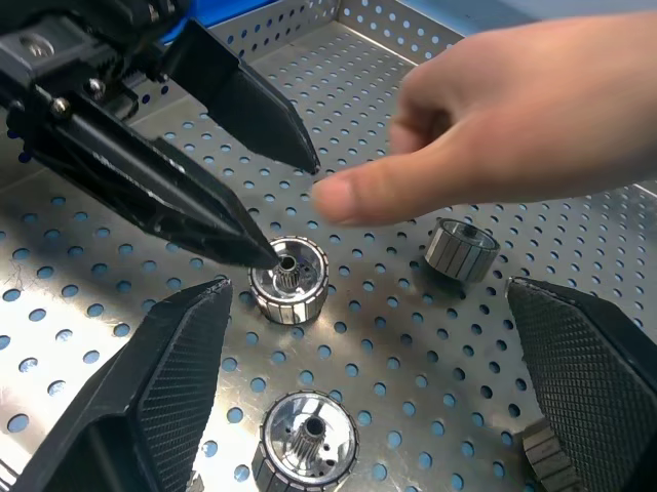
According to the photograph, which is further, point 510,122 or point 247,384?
point 247,384

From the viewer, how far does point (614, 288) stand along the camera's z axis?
27.9 centimetres

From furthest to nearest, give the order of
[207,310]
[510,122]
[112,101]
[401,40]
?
1. [401,40]
2. [112,101]
3. [510,122]
4. [207,310]

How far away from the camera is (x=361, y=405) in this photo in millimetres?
183

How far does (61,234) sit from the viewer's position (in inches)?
7.74

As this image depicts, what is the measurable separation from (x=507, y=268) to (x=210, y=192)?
21.2cm

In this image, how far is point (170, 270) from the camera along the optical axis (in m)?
0.201

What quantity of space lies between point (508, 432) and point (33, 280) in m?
0.232

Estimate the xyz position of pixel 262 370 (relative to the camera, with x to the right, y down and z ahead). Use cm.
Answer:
(-2.7, 5.7, 18.2)

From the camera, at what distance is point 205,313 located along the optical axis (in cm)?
8.5

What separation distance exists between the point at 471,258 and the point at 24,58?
0.204 m

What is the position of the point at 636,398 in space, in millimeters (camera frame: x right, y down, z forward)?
(47, 23, 60)

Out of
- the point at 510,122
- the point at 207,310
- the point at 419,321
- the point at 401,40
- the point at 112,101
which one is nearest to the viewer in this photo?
the point at 207,310

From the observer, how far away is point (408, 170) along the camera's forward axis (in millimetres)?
129

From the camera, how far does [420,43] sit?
1.301 ft

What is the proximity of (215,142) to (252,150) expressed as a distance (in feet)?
0.216

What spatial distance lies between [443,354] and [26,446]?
0.184 m

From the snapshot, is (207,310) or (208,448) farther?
(208,448)

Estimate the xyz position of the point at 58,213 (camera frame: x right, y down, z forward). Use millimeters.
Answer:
(-134, -15, 202)

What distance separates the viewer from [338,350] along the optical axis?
0.645ft

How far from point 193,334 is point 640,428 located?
0.076 metres

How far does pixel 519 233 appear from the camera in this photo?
0.953ft

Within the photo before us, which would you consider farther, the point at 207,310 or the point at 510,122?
the point at 510,122
